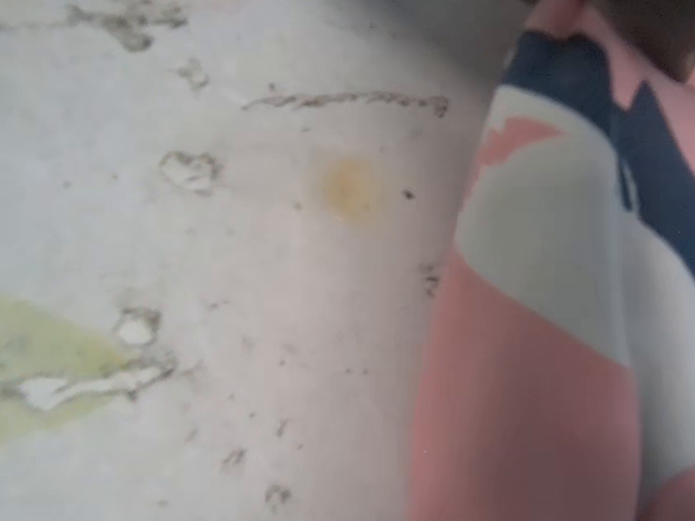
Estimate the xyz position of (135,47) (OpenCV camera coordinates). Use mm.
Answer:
(-33, -34, 108)

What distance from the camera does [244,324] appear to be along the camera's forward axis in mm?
103

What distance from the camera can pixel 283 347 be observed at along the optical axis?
104mm

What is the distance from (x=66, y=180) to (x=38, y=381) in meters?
0.029

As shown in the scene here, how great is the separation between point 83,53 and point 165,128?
0.016 m

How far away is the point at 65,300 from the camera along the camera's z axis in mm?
99

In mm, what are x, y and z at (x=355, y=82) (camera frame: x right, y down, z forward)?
(3, -33, 116)

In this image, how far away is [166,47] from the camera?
11.0cm

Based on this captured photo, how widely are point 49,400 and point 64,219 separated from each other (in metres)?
0.025

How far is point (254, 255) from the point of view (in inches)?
4.16

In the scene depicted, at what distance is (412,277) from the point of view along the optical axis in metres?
0.112

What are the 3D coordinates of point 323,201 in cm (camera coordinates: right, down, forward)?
(-0.3, -1.0, 11.0)

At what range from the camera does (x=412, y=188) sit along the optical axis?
0.377ft

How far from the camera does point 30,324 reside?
97mm

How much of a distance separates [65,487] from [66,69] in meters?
0.060

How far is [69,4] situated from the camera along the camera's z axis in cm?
10.7

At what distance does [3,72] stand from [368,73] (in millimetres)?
58
